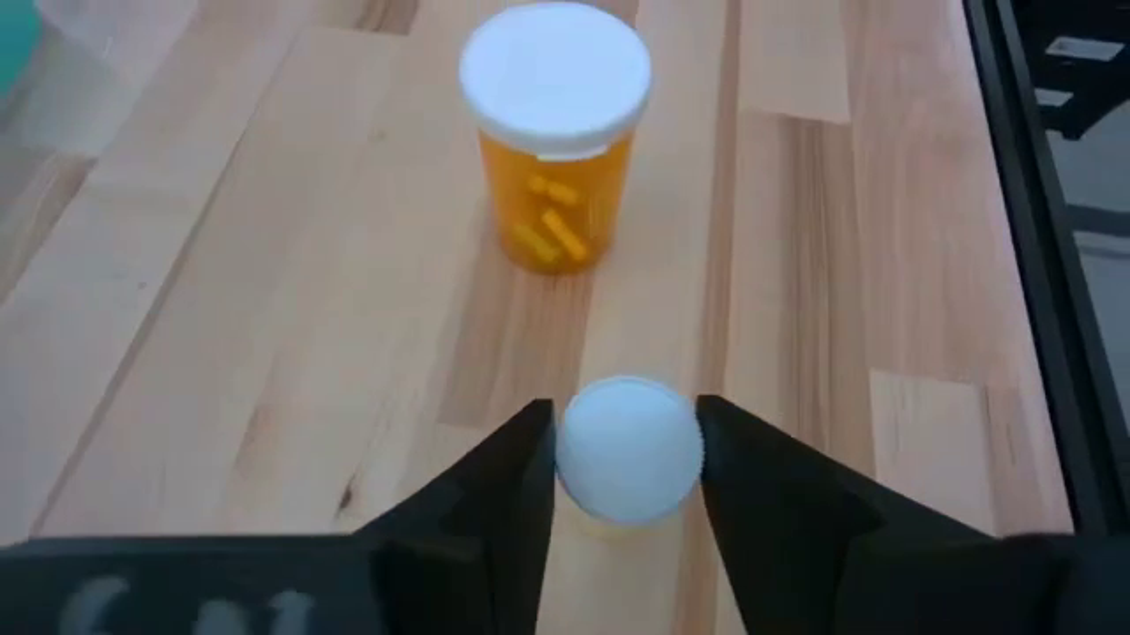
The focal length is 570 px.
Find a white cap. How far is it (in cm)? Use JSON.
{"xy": [629, 448], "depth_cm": 10.5}
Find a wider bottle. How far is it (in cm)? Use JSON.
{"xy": [555, 131], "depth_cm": 12.7}
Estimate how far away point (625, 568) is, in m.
0.152
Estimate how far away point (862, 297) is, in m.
0.189
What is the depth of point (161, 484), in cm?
15.7
